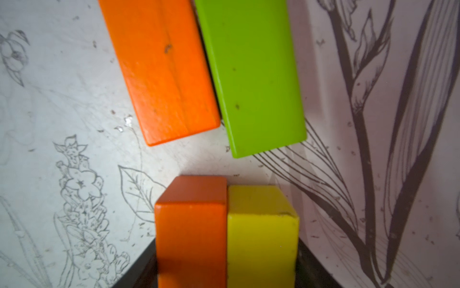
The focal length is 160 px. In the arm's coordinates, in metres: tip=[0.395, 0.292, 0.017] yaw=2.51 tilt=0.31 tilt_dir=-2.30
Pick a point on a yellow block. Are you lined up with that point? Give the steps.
Yellow block: pixel (262, 220)
Going straight down, the gripper lands at: (226, 225)
Error right in the picture ≈ 0.013 m
Error up in the picture ≈ 0.026 m
Picture right, in the arm's axes = (cos(yaw), sin(yaw)) = (cos(2.51), sin(2.51)) = (-0.807, 0.590)
Picture up, in the arm's axes = (-sin(yaw), cos(yaw)) = (-0.590, -0.807)
Move = error right × picture right + error up × picture up = 0.013 × (-0.807, 0.590) + 0.026 × (-0.590, -0.807) = (-0.026, -0.013) m
Target = tip + move = (0.395, 0.292) + (-0.026, -0.013) = (0.369, 0.279) m
Distance to move = √((-0.026)² + (-0.013)²) = 0.029 m
Lined up (within 0.02 m)? 0.029 ≥ 0.02, so no
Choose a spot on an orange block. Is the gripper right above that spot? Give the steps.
Orange block: pixel (152, 28)
Going straight down, the gripper lands at: (226, 225)
Error right in the picture ≈ -0.027 m
Error up in the picture ≈ 0.091 m
Picture right, in the arm's axes = (cos(yaw), sin(yaw)) = (cos(2.51), sin(2.51)) = (-0.807, 0.590)
Picture up, in the arm's axes = (-sin(yaw), cos(yaw)) = (-0.590, -0.807)
Move = error right × picture right + error up × picture up = -0.027 × (-0.807, 0.590) + 0.091 × (-0.590, -0.807) = (-0.032, -0.089) m
Target = tip + move = (0.395, 0.292) + (-0.032, -0.089) = (0.363, 0.203) m
Distance to move = √((-0.032)² + (-0.089)²) = 0.095 m
Lined up (within 0.02 m)? 0.095 ≥ 0.02, so no
